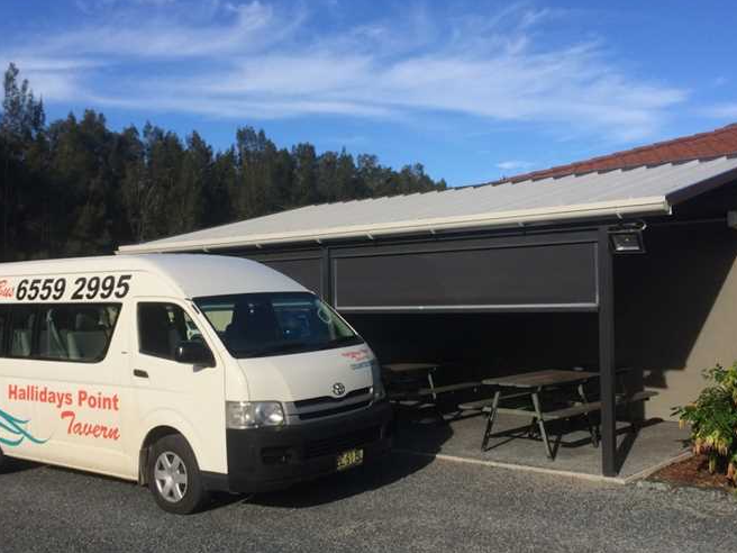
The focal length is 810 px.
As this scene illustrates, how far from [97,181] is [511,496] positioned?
109 ft

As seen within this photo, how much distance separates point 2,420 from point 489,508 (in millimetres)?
5149

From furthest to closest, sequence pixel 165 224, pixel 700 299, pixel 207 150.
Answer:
pixel 207 150, pixel 165 224, pixel 700 299

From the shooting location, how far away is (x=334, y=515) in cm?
679

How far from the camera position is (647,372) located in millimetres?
10884

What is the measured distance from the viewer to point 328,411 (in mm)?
6849

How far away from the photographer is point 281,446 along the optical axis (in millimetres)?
6461

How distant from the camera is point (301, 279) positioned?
436 inches

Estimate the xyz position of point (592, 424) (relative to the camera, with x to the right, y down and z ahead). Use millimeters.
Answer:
(2699, 1782, 9766)

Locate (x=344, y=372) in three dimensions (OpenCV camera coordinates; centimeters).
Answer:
(-21, 84, 709)

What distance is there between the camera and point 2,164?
32.1 metres

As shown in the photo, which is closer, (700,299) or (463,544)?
(463,544)

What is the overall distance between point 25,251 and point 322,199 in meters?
26.2

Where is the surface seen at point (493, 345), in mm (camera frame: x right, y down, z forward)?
(1991, 1102, 12908)

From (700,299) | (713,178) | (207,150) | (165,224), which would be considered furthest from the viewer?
(207,150)

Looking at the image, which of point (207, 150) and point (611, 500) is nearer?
point (611, 500)

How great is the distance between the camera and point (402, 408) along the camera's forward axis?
11664mm

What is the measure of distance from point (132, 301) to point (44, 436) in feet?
5.92

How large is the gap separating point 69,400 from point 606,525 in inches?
197

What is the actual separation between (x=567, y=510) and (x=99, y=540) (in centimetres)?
381

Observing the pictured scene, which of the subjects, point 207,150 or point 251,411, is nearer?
point 251,411

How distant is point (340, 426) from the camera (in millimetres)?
6851

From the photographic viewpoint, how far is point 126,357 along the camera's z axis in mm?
7282
